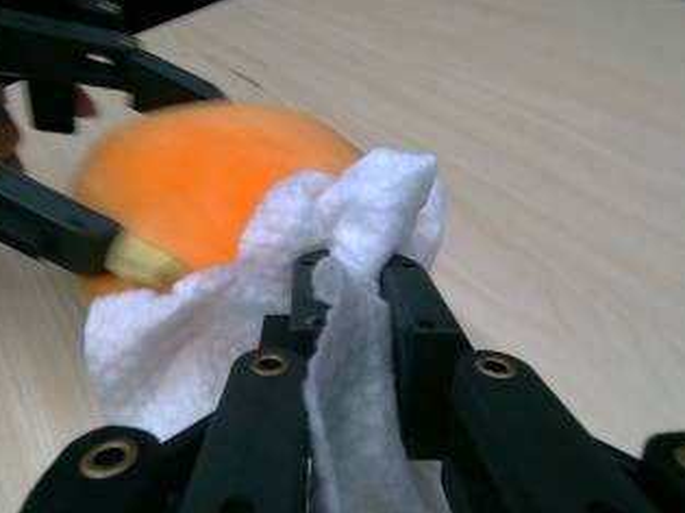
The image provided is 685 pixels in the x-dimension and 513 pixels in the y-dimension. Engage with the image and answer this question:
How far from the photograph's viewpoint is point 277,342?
8.2cm

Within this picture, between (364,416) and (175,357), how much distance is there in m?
0.05

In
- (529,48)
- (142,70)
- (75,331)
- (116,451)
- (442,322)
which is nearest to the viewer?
(116,451)

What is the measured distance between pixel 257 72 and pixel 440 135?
6.93 inches

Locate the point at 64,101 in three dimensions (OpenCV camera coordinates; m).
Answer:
(-0.110, -0.061, 0.177)

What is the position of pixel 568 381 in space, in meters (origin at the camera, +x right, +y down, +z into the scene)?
(0.090, 0.050, 0.196)

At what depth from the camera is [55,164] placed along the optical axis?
329mm

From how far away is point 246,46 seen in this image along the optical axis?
0.43 m

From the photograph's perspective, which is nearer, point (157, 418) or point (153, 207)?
point (157, 418)

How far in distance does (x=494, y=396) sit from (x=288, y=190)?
0.07 metres

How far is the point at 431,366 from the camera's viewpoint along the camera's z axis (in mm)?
75

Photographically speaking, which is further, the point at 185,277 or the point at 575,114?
the point at 575,114

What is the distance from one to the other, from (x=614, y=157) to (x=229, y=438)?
30.0cm

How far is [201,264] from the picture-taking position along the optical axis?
0.11 m

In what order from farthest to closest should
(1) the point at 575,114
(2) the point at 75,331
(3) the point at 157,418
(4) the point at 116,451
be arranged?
(1) the point at 575,114 → (2) the point at 75,331 → (3) the point at 157,418 → (4) the point at 116,451

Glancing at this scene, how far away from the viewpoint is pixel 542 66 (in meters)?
0.37

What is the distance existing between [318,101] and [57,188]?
7.75 inches

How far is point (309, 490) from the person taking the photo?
0.06m

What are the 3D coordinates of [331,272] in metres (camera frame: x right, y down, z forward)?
(-0.002, 0.003, 0.089)

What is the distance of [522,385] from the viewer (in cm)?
6.6

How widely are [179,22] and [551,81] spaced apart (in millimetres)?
375

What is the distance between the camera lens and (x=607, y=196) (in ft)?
0.87

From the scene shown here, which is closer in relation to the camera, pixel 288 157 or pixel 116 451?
pixel 116 451
